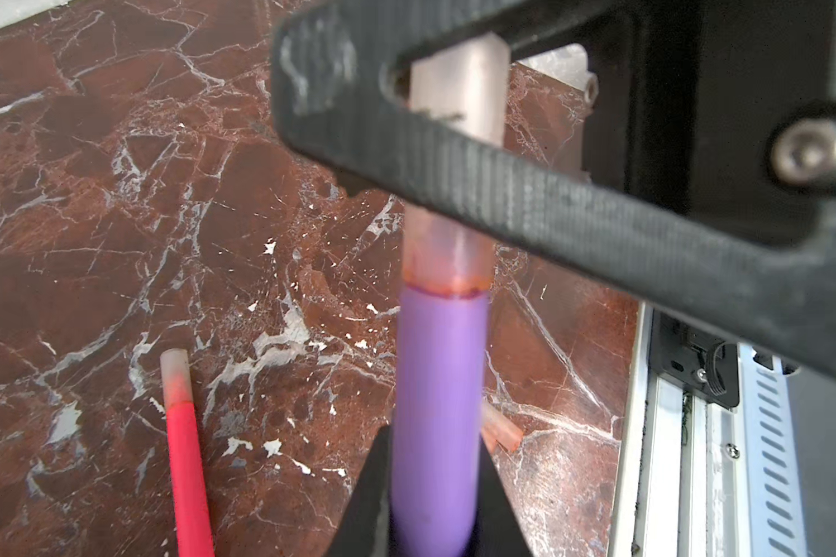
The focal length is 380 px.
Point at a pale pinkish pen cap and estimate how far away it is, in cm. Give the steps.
Pixel: (172, 358)
Edges: (172, 348), (178, 404)
Apparent size = sqrt((178 - 172)**2 + (404 - 348)**2) = 56 px
Real size ~ 3.4 cm
Distance from the camera = focal length * real size / apparent size = 380 * 3.4 / 56 = 23.1 cm
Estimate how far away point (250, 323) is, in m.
0.279
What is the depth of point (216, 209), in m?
0.327
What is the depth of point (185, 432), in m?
0.228
